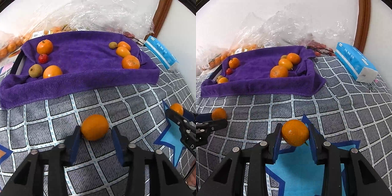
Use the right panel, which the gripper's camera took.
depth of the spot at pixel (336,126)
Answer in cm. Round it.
14 cm
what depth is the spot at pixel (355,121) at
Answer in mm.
138 mm
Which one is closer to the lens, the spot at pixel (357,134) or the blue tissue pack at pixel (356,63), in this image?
The spot at pixel (357,134)
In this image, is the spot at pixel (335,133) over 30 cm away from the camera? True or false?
False
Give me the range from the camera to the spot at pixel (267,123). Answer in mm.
150 mm
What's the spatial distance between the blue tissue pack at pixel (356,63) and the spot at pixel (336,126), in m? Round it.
0.18 m
